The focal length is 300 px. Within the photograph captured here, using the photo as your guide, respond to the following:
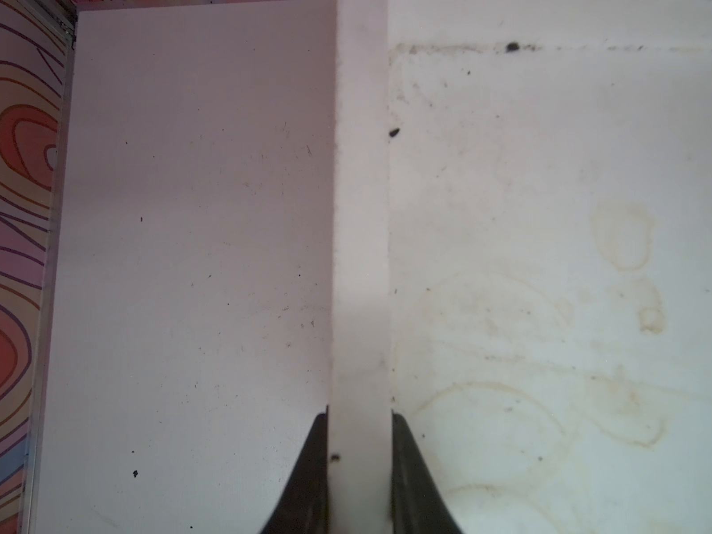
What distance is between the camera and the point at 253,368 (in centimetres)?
33.5

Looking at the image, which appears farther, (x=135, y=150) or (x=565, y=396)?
(x=135, y=150)

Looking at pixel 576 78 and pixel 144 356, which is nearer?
pixel 576 78

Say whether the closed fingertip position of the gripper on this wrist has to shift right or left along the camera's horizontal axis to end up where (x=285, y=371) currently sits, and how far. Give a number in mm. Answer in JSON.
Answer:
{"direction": "left", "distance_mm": 78}

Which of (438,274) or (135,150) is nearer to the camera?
(438,274)

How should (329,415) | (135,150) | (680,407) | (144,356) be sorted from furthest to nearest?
(135,150)
(144,356)
(680,407)
(329,415)

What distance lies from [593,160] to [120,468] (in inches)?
18.59

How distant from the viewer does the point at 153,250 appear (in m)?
0.356

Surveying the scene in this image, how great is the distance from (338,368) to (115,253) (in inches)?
15.79

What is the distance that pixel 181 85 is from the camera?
38.8cm

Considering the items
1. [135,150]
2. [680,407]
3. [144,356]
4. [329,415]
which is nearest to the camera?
[329,415]

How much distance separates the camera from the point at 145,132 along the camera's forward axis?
379mm

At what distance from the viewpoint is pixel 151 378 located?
0.335 m

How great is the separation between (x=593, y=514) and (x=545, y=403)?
1.53 inches

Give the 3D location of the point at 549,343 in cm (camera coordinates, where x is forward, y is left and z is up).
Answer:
(11.5, -7.4, -2.8)

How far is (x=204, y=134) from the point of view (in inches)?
14.85

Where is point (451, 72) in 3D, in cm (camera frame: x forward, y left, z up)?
(12.4, -4.0, 7.6)

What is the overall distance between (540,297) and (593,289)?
0.021 meters

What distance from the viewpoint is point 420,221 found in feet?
0.391

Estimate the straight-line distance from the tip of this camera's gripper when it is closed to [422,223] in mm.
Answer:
75

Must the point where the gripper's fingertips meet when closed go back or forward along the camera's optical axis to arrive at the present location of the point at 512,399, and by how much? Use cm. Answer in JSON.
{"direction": "forward", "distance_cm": 2.0}

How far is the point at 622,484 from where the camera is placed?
0.110 meters

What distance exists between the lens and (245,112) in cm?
38.1

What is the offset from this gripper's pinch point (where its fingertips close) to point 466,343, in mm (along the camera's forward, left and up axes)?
(22, -43, 21)

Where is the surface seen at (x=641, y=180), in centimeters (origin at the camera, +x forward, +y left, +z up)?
(11.8, -11.4, 3.2)

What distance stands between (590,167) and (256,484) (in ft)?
1.241
